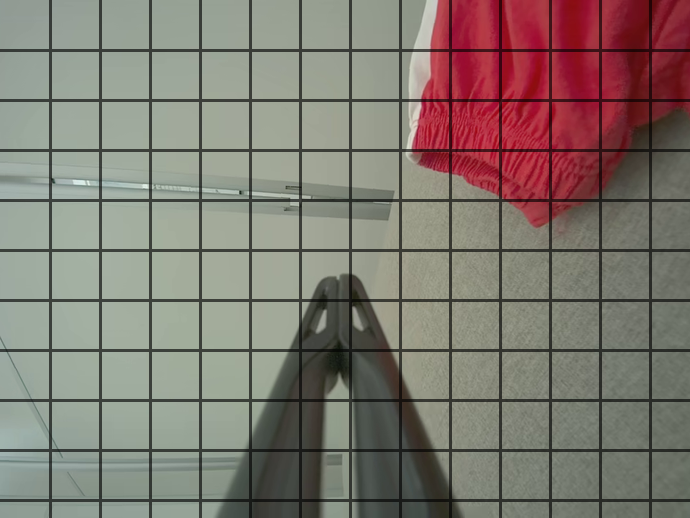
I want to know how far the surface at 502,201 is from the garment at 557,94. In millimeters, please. 99 millimetres
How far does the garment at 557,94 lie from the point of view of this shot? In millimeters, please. 123 millimetres
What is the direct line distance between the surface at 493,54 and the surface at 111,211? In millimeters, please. 824 millimetres
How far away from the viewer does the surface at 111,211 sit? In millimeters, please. 742 millimetres
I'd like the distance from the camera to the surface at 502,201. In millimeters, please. 218 millimetres
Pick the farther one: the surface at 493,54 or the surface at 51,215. The surface at 51,215
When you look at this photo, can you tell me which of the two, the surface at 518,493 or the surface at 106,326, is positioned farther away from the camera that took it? The surface at 106,326
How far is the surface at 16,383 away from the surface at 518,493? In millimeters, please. 1335 millimetres
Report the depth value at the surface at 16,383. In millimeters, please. 957 millimetres
